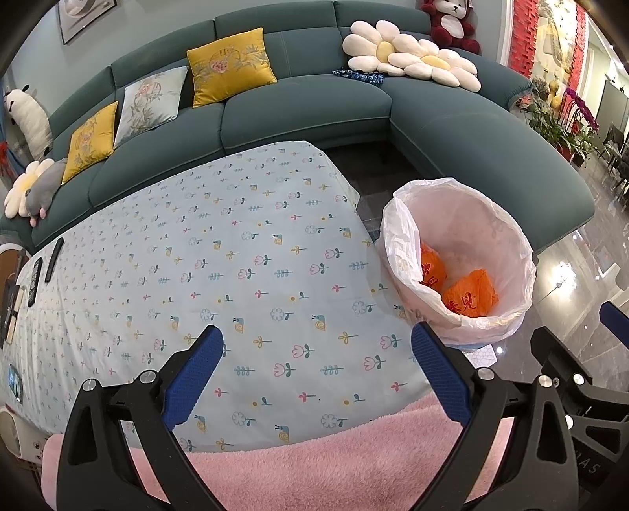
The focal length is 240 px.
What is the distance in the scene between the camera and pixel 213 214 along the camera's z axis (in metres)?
0.390

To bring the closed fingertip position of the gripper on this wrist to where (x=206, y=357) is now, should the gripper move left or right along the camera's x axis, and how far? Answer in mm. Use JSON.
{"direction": "left", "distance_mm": 48}

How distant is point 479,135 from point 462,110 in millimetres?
200

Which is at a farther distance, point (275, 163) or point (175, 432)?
point (275, 163)

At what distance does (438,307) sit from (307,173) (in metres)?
0.322

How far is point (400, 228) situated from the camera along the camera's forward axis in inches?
11.21

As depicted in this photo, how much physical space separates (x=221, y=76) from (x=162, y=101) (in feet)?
1.017

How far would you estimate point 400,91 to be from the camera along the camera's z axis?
2.665ft

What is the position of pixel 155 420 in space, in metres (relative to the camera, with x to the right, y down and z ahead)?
(-0.047, 0.048, 0.046)

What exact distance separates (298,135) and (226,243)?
2.138 ft

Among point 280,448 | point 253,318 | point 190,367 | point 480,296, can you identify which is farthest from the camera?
point 480,296

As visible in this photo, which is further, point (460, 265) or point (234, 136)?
point (234, 136)

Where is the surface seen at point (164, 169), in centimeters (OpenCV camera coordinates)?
(-58.3, -33.3, 76.4)

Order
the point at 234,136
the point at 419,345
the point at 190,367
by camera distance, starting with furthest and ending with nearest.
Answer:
the point at 234,136
the point at 419,345
the point at 190,367

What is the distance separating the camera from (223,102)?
3.127 ft

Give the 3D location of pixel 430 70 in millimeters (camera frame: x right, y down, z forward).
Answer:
(592, -952, 868)

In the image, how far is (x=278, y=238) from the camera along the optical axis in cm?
34.5

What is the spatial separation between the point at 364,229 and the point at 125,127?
127.2cm

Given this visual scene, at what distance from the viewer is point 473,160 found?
20.59 inches

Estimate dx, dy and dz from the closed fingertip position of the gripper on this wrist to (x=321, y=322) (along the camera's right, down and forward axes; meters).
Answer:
(0.007, 0.042, 0.138)

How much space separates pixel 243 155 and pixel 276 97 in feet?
1.703

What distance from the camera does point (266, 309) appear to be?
0.932 ft

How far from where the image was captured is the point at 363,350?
0.246 meters

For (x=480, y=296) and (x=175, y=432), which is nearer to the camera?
(x=175, y=432)

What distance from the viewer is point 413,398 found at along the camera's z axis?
20.7cm

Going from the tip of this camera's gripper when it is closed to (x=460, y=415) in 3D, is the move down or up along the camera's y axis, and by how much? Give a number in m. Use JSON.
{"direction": "down", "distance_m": 0.019}

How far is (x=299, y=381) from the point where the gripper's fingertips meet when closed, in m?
0.142
